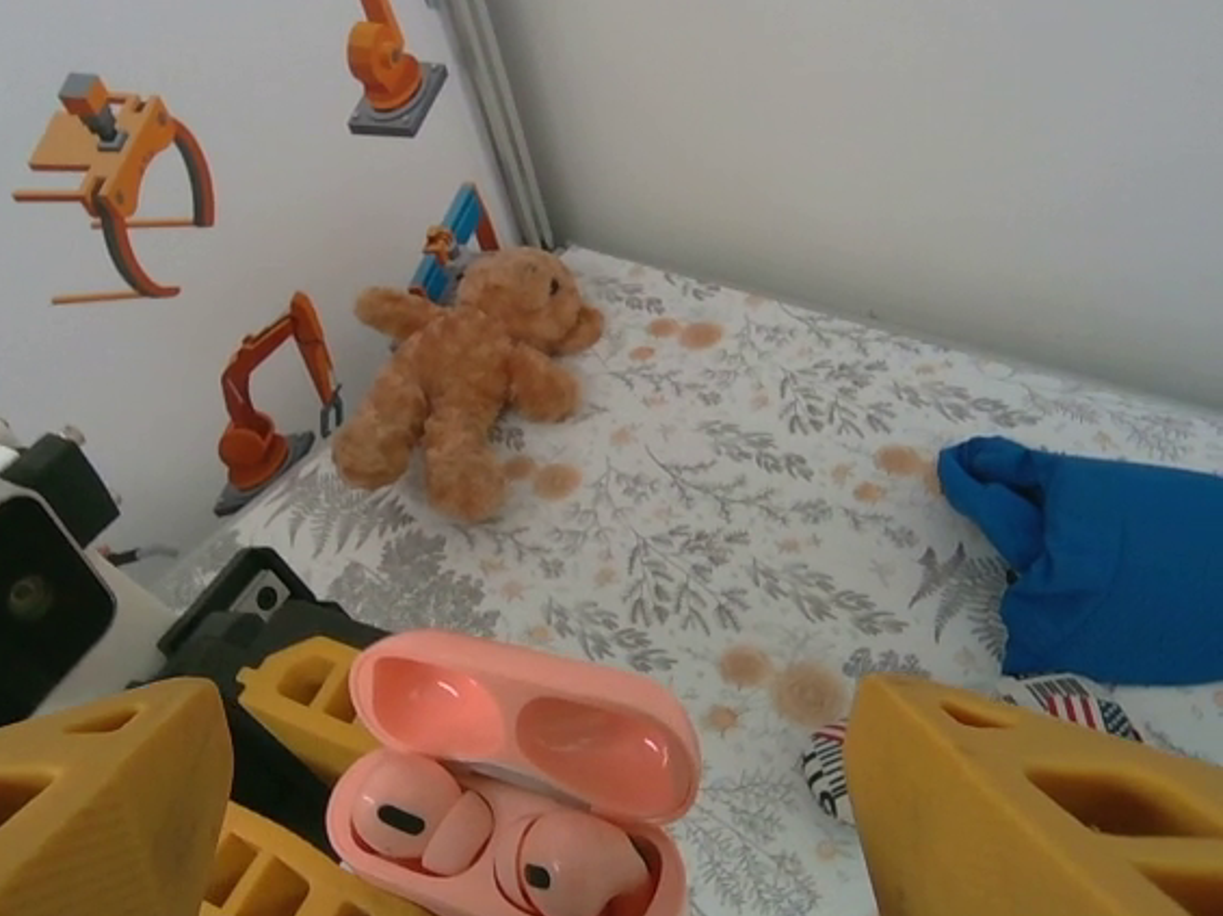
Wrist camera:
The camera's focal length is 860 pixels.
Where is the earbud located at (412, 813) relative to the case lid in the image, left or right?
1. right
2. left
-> 2.
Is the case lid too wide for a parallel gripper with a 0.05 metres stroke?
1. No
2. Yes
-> 1.
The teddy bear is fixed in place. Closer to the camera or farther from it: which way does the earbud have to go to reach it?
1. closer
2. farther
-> 2.
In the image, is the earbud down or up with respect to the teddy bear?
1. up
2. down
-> 2.
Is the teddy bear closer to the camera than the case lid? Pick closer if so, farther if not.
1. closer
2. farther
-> 2.
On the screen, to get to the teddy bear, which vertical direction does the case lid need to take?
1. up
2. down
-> 1.
